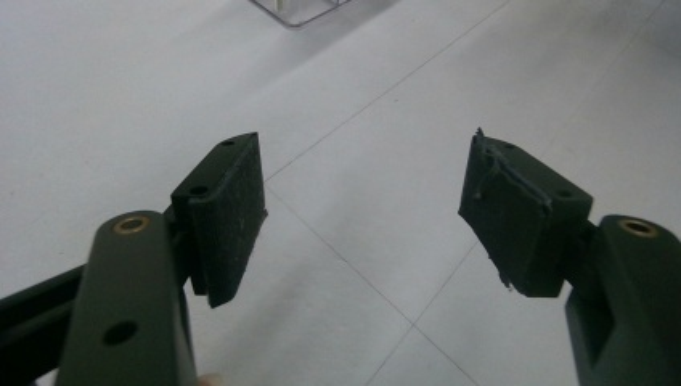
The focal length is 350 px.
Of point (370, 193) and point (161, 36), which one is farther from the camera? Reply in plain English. Point (161, 36).
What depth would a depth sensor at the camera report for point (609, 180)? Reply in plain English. 0.195 meters.
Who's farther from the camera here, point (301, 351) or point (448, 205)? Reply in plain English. It would be point (448, 205).
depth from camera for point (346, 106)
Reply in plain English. Maybe 0.199 meters.
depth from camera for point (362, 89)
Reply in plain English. It's roughly 0.208 meters from the lens.
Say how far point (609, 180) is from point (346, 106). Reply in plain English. Estimated: 0.154 meters.
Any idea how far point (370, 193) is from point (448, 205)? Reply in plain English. They're about 0.040 meters apart.
